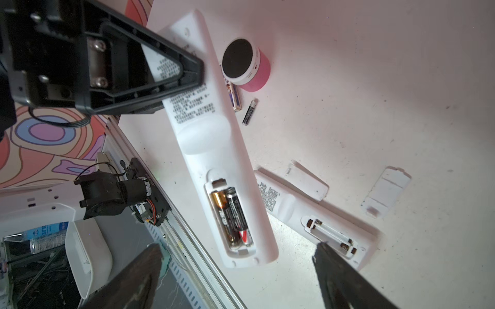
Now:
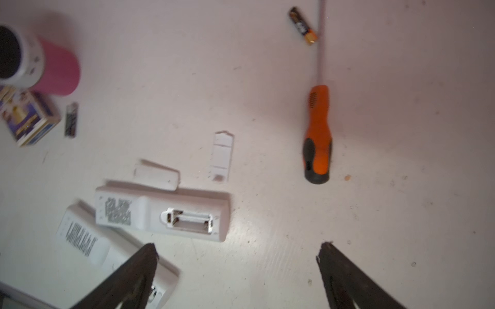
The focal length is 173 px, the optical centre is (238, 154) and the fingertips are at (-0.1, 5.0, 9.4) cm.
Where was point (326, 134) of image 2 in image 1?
out of view
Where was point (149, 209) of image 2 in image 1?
[293, 207]
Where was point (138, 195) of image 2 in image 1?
[286, 191]
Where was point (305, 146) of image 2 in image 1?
out of view
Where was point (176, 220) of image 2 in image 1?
[313, 227]
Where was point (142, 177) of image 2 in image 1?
[294, 177]
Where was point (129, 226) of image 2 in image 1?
[270, 212]
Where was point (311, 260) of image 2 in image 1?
out of view
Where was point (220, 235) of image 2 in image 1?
[358, 266]
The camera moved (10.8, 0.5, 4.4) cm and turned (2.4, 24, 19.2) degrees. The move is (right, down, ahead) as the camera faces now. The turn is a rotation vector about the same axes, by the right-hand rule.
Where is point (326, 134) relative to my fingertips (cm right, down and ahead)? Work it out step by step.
In image 1: out of view, so can't triangulate
Estimated depth ≈ 18.5 cm
Right of the camera ≈ 9.5 cm
Down from the camera ≈ -2.0 cm
Offset = (right, down, depth) − fingertips = (9.5, -2.0, 18.5) − (-0.1, 5.0, 9.4) = (9.6, -7.0, 9.1) cm
Between the fingers? no
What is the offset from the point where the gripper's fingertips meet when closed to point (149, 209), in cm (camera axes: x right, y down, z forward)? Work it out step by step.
In image 1: (293, 207)
Lens distortion: small
Without the rotation = (293, 207) rotated by (-2.4, -24, -19.2) degrees = (235, 203)
Disparity in x = 235 − 149 = 86 px
Pixels from centre = 235 − 238 = -3 px
Depth = (focal length × move right − pixels from centre × move ahead) / disparity = (173 × 10.8 − (-3) × 4.4) / 86 = (1868.4 − (-13.2)) / 86 = 1881.6 / 86 = 21.9 cm
Right of the camera ≈ -11.2 cm
Down from the camera ≈ 6.5 cm
Offset = (right, down, depth) − fingertips = (-11.2, 6.5, 21.9) − (-0.1, 5.0, 9.4) = (-11.1, 1.5, 12.5) cm
Between the fingers? no
